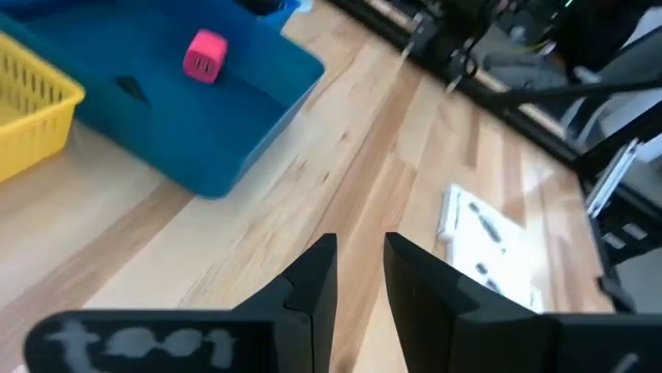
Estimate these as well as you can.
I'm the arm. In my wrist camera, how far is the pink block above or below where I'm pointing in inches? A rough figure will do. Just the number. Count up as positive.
3
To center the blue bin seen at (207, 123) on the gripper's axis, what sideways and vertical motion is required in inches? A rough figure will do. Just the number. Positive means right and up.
(-5, 0)
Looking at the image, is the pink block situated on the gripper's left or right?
left
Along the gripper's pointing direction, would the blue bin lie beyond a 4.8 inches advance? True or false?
true
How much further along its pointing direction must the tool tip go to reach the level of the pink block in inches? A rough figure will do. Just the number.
10
